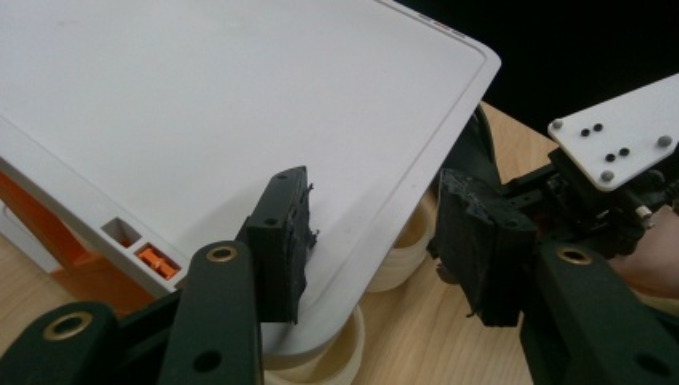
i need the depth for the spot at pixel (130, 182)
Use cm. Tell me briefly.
Roughly 10.8 cm from the viewpoint.

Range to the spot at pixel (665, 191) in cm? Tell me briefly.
19.8 cm or so.

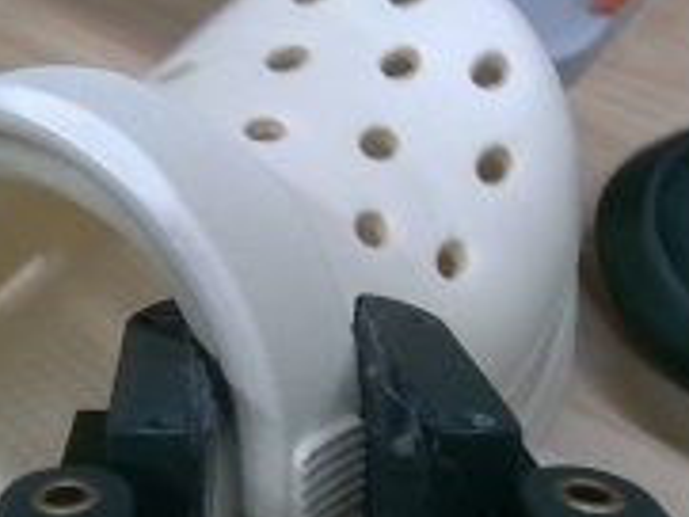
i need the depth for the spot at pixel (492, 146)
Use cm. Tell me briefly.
Roughly 14.9 cm from the viewpoint.

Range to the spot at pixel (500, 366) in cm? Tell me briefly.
13.8 cm or so.

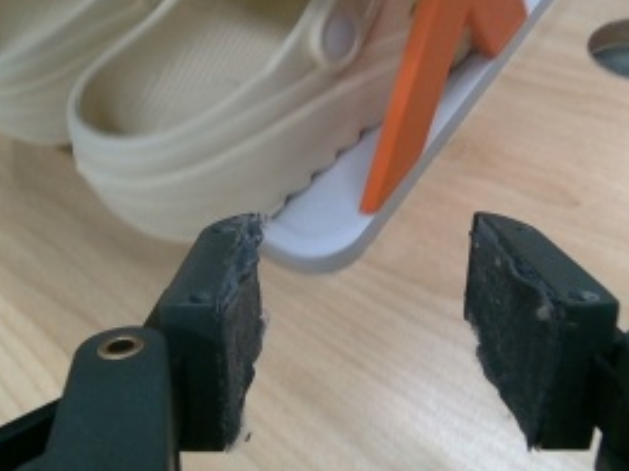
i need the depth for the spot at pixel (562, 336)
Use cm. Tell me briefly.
Roughly 7.2 cm from the viewpoint.

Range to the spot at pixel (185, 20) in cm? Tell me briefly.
22.5 cm or so.

